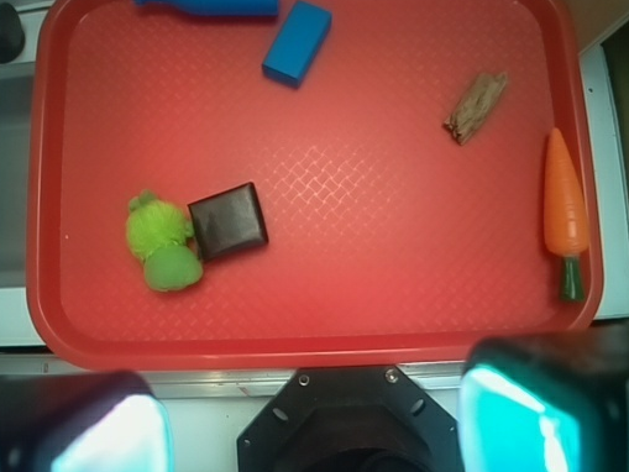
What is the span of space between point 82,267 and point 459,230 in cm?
28.9

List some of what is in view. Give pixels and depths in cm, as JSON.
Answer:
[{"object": "orange toy carrot", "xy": [562, 199], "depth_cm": 29.4}, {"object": "wood chip", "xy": [477, 106], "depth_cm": 31.5}, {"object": "green plush turtle", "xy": [158, 241], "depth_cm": 28.6}, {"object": "blue block", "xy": [297, 43], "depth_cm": 32.0}, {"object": "red tray", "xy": [375, 323], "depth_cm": 30.1}, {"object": "black square block", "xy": [229, 219], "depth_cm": 29.5}]

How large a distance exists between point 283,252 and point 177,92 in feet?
0.50

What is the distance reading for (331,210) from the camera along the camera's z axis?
31.2 cm

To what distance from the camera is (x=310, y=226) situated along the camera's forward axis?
0.31 m

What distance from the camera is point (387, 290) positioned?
0.30 meters

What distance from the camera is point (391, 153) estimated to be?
0.32 metres

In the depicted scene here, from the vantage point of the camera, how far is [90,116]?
0.32 meters

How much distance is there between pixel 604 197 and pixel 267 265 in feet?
0.90

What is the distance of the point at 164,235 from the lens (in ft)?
0.94

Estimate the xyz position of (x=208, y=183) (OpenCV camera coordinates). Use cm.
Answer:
(-8.1, -4.0, 31.3)

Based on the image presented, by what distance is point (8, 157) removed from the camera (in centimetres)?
32.6

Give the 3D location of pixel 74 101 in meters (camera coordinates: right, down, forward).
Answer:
(-0.191, -0.108, 0.320)

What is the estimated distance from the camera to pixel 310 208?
0.31 metres

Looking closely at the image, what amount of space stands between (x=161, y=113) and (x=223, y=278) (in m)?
0.14
